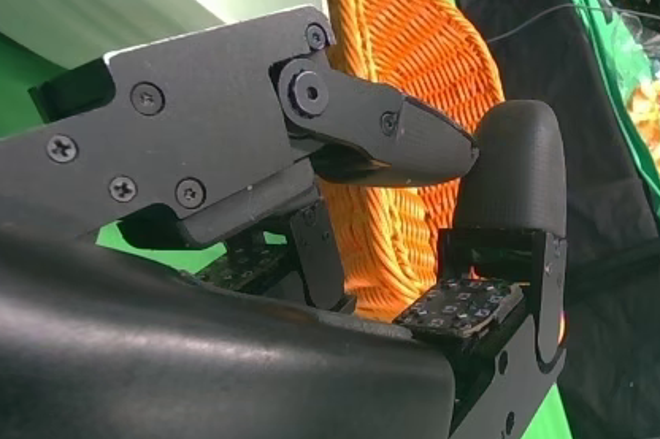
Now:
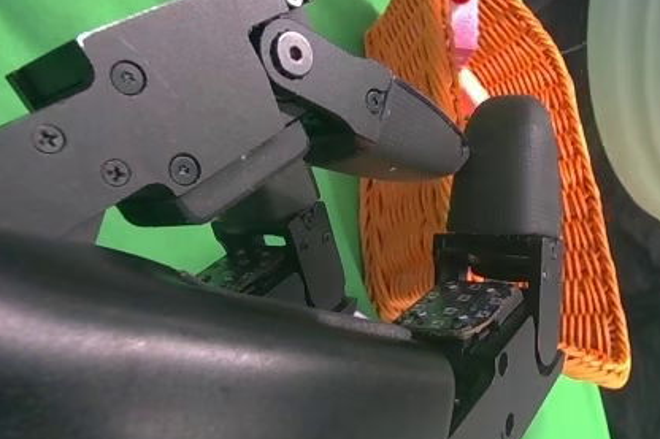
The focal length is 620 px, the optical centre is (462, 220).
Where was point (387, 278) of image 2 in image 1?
hidden
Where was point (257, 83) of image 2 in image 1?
moved
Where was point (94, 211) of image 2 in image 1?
on the gripper
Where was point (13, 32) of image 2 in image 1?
out of view
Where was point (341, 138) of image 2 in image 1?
on the gripper
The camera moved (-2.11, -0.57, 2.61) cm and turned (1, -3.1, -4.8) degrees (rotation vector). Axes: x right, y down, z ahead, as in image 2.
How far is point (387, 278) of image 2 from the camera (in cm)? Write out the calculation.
Same point in image 1: hidden, so can't triangulate
Depth by eye ≈ 31.8 cm
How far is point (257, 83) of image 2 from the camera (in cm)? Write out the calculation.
Same point in image 1: it moved, so can't triangulate
Depth by eye ≈ 7.9 cm
